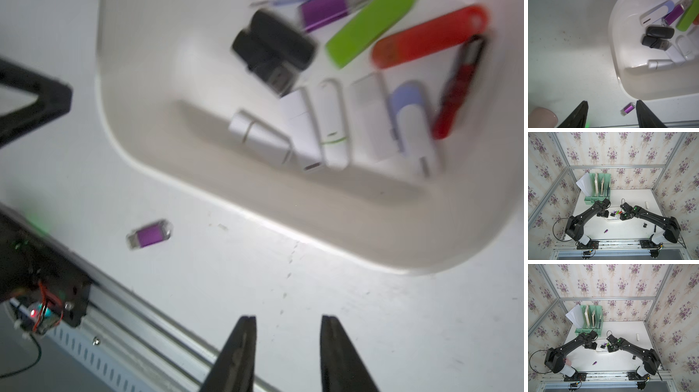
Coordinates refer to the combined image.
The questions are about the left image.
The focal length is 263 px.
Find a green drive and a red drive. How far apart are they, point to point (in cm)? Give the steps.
Green drive: at (372, 22), depth ≈ 16.7 cm
Red drive: at (428, 36), depth ≈ 15.9 cm
Offset in the image plane ≈ 3.4 cm
Depth offset = 16.7 - 15.9 = 0.8 cm
Total distance = √(offset in the image plane² + depth offset²) = √(3.4² + 0.8²) = 3.5 cm
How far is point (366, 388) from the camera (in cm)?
6.4
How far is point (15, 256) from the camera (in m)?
0.302
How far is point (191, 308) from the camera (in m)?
0.262
